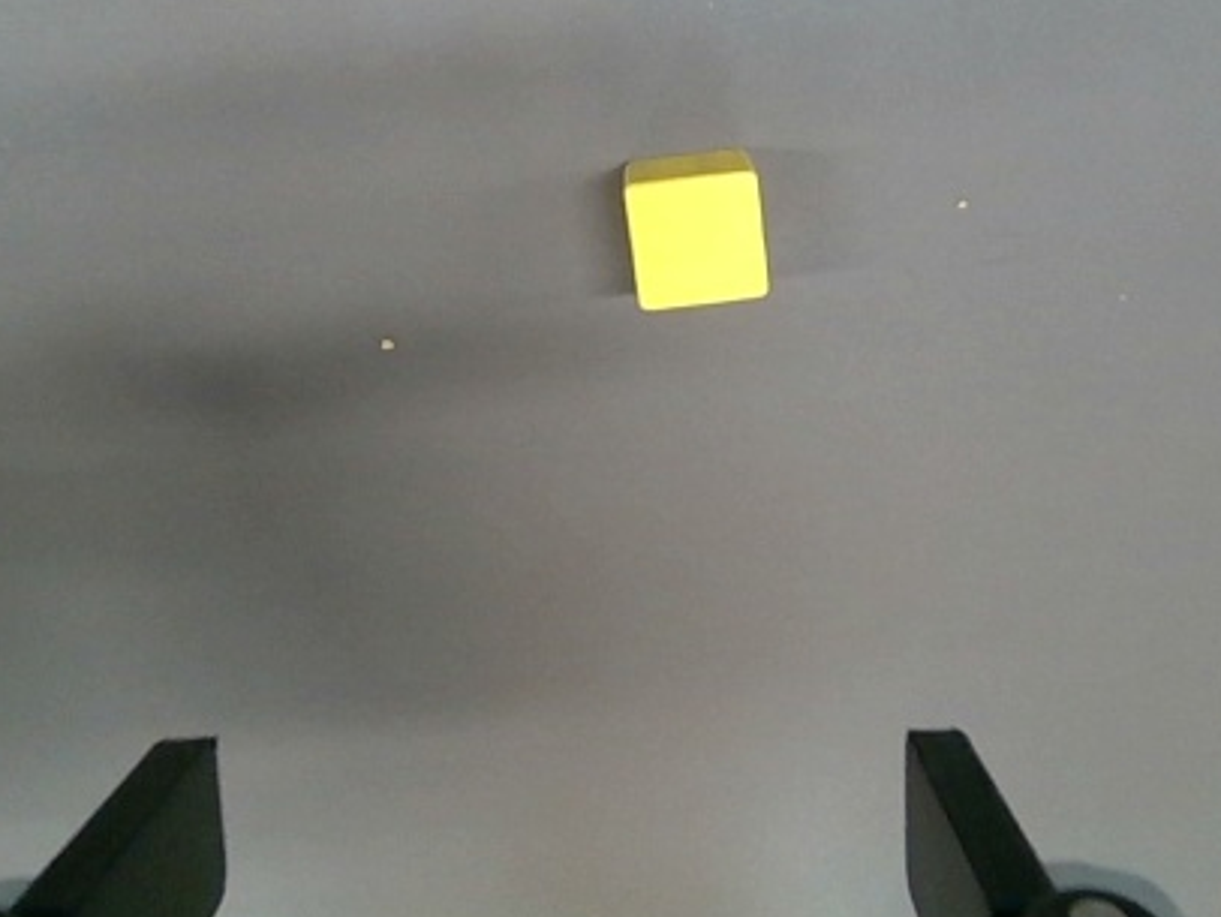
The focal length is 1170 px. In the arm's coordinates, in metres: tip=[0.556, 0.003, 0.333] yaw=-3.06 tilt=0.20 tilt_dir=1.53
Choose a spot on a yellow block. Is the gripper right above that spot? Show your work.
Yellow block: at (699, 239)
Going straight down, the gripper lands at: (626, 232)
Error right in the picture ~ 0.028 m
Error up in the picture ~ 0.007 m
Picture right, in the arm's axes = (cos(yaw), sin(yaw)) = (cos(-3.06), sin(-3.06)) = (-0.997, -0.082)
Picture up, in the arm's axes = (-sin(yaw), cos(yaw)) = (0.082, -0.997)
Move = error right * picture right + error up * picture up = 0.028 * (-0.997, -0.082) + 0.007 * (0.082, -0.997) = (-0.027, -0.009) m
Target = tip + move = (0.556, 0.003) + (-0.027, -0.009) = (0.529, -0.006) m
Distance to move = sqrt((-0.027)**2 + (-0.009)**2) = 0.028 m
Lined up (within 0.02 m)? 0.028 >= 0.02, so no
